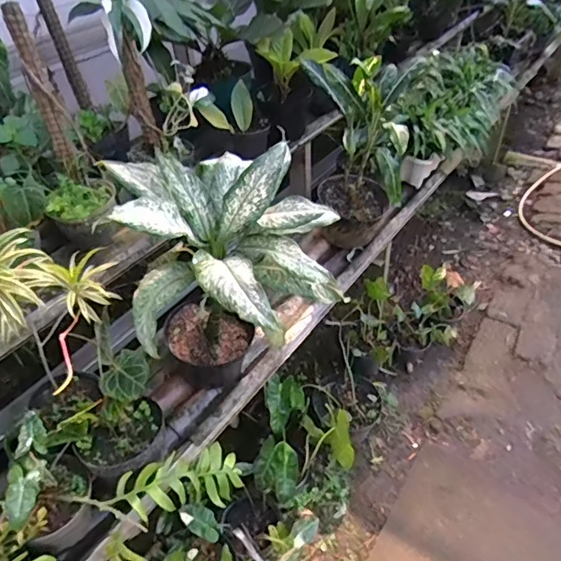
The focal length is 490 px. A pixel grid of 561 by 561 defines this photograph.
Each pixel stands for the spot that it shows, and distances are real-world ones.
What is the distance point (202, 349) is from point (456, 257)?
1705 millimetres

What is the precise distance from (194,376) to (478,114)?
172.1 cm

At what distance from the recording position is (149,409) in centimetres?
110.6

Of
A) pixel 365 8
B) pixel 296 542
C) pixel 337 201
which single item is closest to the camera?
pixel 296 542

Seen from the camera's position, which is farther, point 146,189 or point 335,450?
point 335,450

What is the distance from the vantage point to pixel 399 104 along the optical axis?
77.85 inches

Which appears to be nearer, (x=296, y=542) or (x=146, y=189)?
(x=146, y=189)

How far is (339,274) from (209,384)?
0.599 metres

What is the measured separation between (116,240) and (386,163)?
0.863 metres

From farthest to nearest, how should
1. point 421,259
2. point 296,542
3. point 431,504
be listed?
point 421,259
point 431,504
point 296,542

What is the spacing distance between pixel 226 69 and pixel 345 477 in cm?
148.4

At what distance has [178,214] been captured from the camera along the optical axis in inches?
38.33

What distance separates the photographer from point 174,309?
1.310 m

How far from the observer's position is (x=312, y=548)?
1435 mm

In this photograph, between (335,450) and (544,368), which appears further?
(544,368)

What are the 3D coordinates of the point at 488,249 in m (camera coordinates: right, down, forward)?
(1.088, -0.161, 2.581)

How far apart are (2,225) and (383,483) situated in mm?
1315

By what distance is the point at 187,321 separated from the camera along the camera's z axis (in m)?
1.294

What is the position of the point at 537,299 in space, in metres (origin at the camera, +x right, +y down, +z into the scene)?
(1.141, 0.084, 2.185)

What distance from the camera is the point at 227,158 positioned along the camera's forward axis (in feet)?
3.452

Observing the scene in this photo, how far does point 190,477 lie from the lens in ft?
3.275

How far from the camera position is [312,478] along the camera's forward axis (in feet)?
5.162

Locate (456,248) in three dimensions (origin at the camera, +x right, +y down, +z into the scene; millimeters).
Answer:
(936, -173, 2627)
